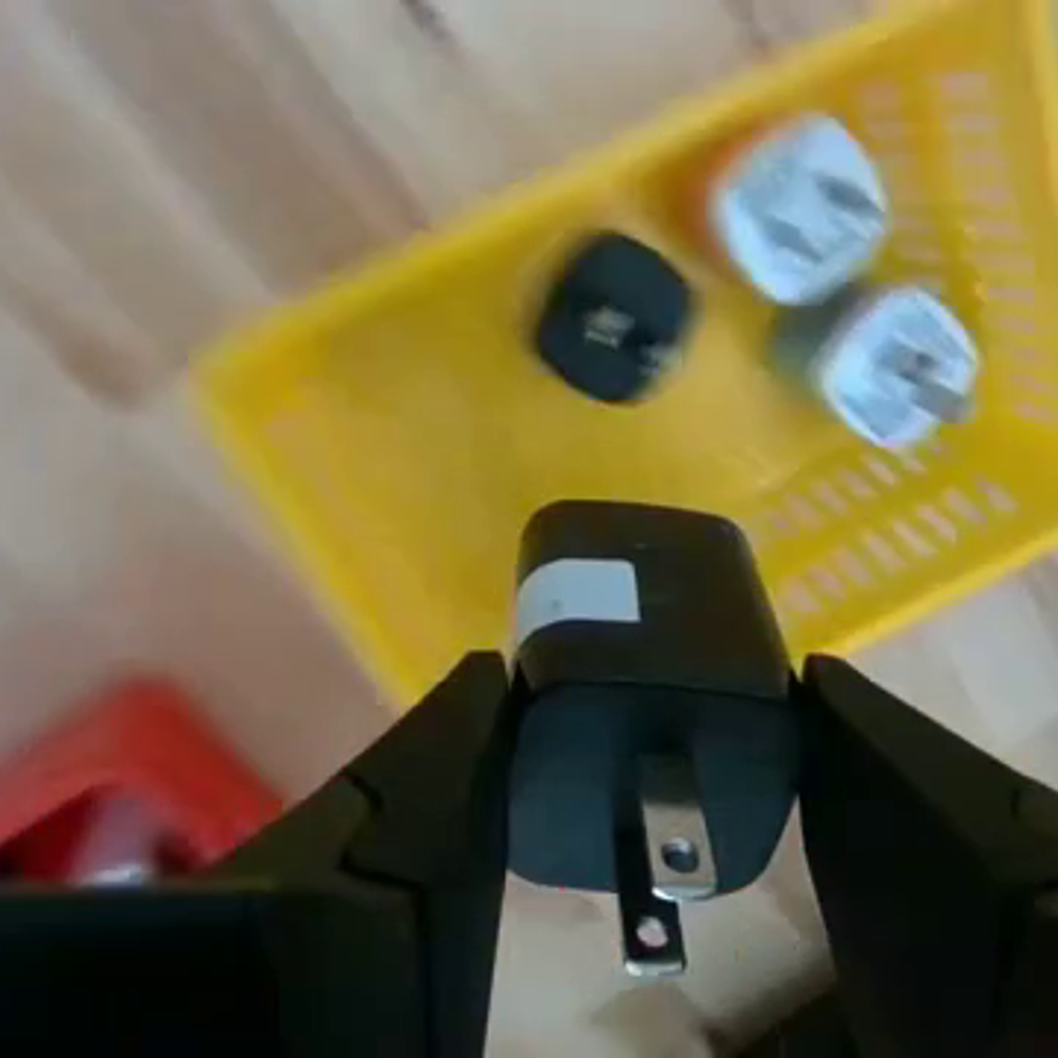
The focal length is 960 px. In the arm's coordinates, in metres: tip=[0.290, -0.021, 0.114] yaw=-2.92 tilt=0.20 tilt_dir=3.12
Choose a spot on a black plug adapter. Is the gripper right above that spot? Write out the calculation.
Black plug adapter: pixel (624, 692)
Going straight down, the gripper lands at: (658, 696)
Offset right in the picture ≈ -0.008 m
Offset up in the picture ≈ 0.011 m
Picture right, in the arm's axes = (cos(yaw), sin(yaw)) = (cos(-2.92), sin(-2.92)) = (-0.976, -0.220)
Picture up, in the arm's axes = (-sin(yaw), cos(yaw)) = (0.220, -0.976)
Move = offset right × picture right + offset up × picture up = -0.008 × (-0.976, -0.220) + 0.011 × (0.220, -0.976) = (0.010, -0.009) m
New position = tip + move = (0.290, -0.021) + (0.010, -0.009) = (0.300, -0.030) m
Distance to move = √(0.010² + (-0.009)²) = 0.013 m
Lined up (within 0.02 m)? 0.013 < 0.02, so yes
